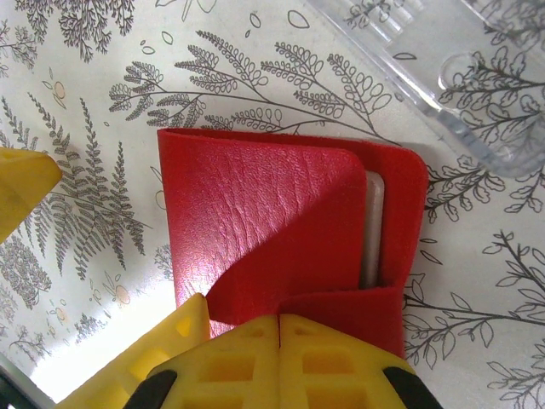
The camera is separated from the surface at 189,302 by 0.104 m.
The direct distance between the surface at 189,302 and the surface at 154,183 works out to 0.052 m.
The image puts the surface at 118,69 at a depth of 0.124 m.
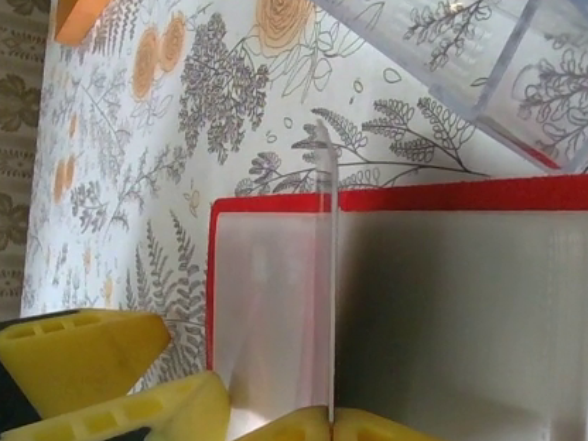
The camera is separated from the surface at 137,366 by 0.229 m.
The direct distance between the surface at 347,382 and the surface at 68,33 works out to 0.410 m.
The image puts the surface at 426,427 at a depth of 0.108 m.
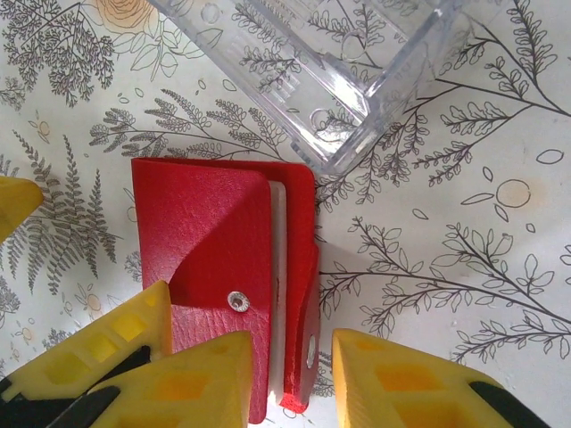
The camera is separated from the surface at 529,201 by 0.105 m.
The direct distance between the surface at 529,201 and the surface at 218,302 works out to 0.116 m.
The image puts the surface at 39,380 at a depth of 0.101 m.
